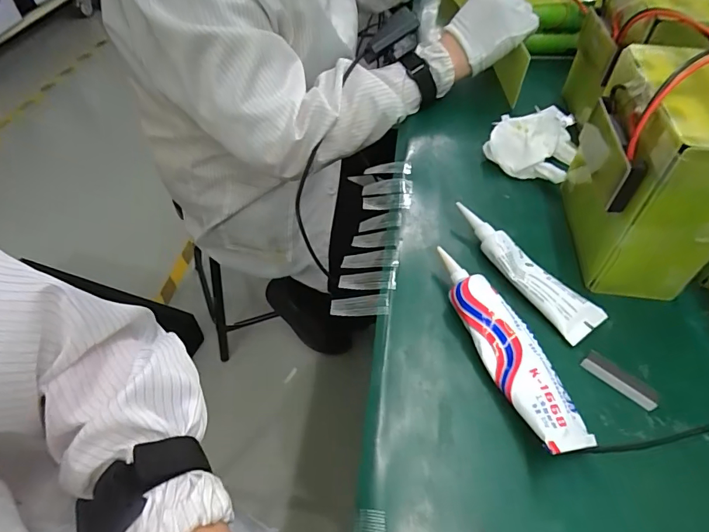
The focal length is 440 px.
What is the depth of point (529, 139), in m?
0.47
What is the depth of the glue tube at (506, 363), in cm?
32.8
